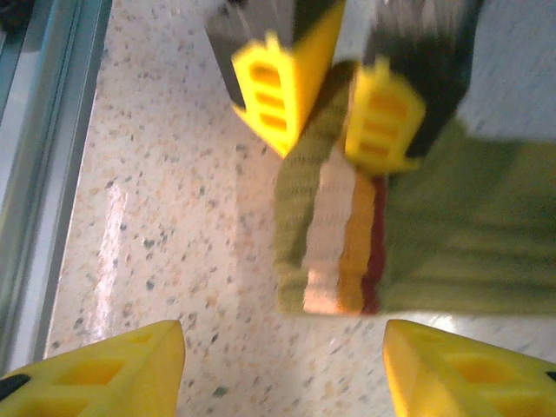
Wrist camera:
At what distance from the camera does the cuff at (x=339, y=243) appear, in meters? 0.107 meters
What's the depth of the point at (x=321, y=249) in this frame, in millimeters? 108 millimeters
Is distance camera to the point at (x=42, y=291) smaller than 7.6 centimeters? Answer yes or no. No
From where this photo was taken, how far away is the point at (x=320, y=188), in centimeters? 11.4 centimeters
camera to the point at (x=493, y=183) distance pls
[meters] 0.158 meters
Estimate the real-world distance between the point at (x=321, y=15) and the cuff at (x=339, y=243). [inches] 2.5 inches
